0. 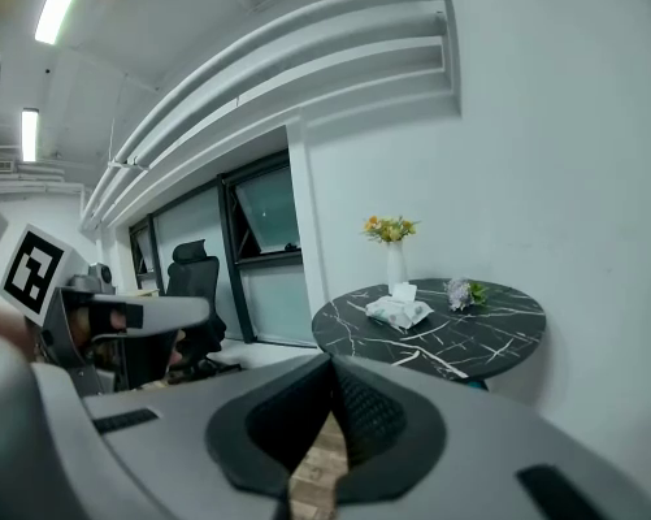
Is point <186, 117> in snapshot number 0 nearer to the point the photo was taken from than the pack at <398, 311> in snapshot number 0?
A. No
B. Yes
A
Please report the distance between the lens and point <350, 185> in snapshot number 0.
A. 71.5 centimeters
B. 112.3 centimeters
B
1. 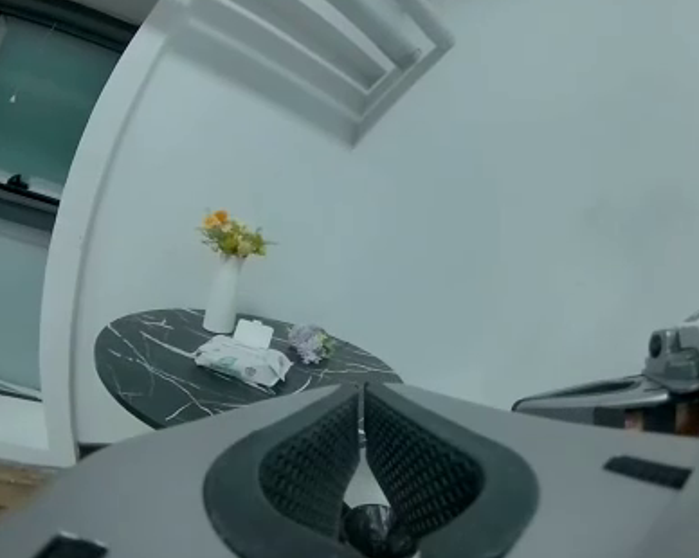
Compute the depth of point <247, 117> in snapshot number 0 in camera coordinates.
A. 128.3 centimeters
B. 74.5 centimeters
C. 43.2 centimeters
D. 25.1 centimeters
A
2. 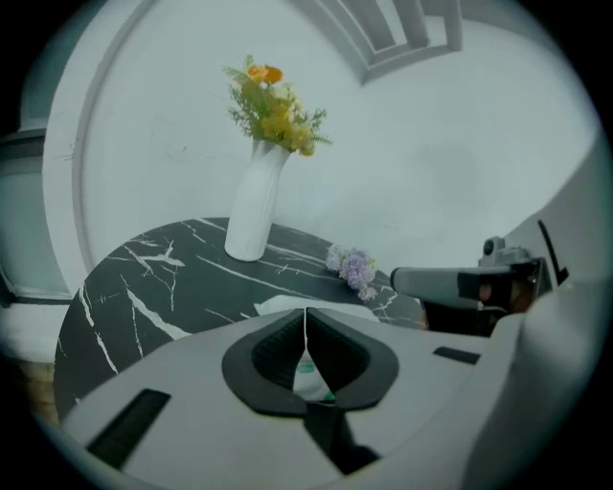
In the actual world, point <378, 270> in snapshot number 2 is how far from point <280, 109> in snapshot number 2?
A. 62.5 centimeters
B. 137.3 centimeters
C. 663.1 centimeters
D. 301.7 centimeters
A
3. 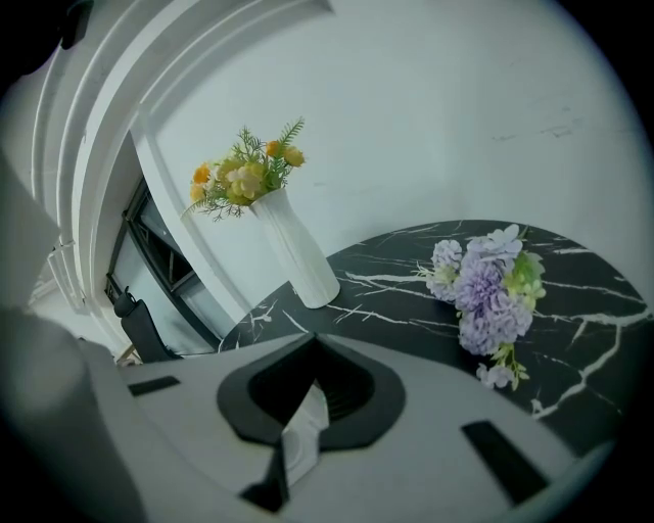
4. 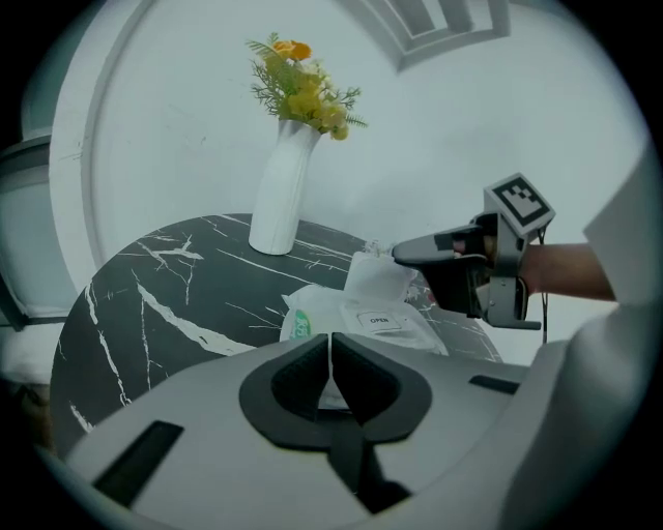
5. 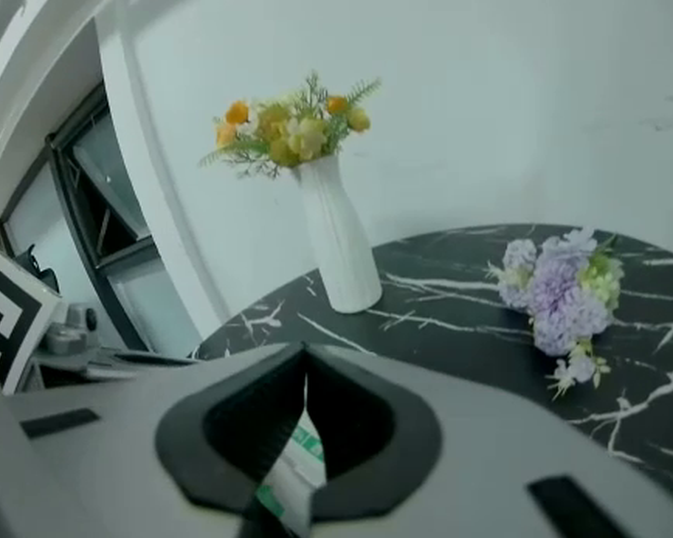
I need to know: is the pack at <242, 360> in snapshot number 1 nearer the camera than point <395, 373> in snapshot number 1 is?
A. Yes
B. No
A
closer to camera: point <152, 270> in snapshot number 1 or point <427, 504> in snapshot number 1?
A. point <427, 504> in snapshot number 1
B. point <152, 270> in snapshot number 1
A
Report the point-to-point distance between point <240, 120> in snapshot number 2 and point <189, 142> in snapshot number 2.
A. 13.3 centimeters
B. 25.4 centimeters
B
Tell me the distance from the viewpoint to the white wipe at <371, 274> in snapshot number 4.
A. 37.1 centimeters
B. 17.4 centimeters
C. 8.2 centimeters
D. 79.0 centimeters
B
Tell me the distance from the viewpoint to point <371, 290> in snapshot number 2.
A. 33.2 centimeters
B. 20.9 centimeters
A
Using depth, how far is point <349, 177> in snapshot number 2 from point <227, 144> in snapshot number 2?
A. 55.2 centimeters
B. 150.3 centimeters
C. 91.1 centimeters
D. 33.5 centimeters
A
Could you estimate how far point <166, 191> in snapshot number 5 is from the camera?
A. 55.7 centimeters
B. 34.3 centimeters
A
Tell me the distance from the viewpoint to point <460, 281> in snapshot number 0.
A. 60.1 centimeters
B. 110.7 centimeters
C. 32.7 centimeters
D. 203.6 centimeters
A
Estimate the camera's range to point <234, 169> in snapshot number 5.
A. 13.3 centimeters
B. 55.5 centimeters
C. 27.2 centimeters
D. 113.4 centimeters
B
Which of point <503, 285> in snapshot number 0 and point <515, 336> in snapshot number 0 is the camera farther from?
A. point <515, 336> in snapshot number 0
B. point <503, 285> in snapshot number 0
B
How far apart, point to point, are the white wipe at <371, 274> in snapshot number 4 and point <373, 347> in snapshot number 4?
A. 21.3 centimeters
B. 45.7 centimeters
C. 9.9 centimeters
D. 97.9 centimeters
C
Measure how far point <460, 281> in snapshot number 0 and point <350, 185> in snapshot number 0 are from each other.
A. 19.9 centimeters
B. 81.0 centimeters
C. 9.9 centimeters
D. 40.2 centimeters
B
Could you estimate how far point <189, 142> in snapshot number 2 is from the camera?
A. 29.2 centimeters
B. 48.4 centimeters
A
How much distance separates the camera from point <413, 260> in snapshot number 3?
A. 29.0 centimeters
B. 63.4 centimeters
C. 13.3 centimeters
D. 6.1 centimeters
A
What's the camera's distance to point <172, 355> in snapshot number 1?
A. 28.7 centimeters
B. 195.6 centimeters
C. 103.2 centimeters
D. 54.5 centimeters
D
